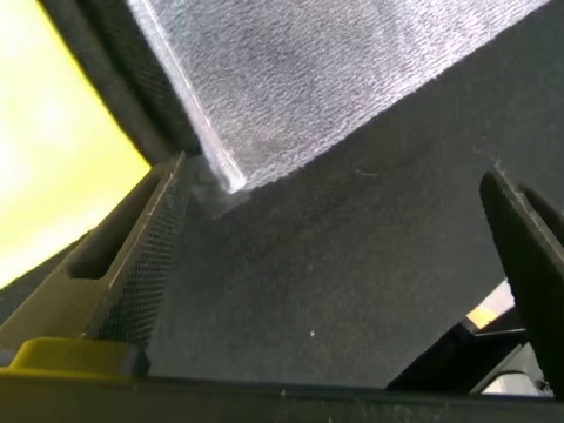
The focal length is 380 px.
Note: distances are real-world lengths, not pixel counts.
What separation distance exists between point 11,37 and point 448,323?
0.821 feet

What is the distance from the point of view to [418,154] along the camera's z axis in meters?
0.180

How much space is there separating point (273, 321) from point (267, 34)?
11.9 cm

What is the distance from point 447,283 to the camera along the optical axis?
221 millimetres

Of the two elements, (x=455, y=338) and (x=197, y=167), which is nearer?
(x=197, y=167)

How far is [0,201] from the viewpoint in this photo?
108 millimetres

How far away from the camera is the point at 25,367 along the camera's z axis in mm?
58

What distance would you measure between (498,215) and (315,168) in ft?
0.243

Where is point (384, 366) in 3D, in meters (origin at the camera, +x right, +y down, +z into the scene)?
(0.061, 0.091, 0.221)

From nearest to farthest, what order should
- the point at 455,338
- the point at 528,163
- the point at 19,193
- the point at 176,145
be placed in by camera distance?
the point at 19,193
the point at 176,145
the point at 528,163
the point at 455,338

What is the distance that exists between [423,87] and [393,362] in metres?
0.156

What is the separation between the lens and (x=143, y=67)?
11.9 cm

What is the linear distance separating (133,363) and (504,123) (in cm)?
21.3

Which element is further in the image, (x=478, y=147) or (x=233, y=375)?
(x=478, y=147)

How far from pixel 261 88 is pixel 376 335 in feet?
0.486

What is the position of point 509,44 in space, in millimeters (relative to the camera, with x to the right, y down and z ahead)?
(114, -84, 184)

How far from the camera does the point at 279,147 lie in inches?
5.49

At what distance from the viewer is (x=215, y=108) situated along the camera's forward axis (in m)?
0.125

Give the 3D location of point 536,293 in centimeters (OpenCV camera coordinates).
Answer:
(5.9, 1.9, 8.6)

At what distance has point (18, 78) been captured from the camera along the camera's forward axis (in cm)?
10.1

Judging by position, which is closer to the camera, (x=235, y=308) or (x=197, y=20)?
(x=197, y=20)

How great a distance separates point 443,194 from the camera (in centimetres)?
19.6

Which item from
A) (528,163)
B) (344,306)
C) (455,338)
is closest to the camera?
(344,306)
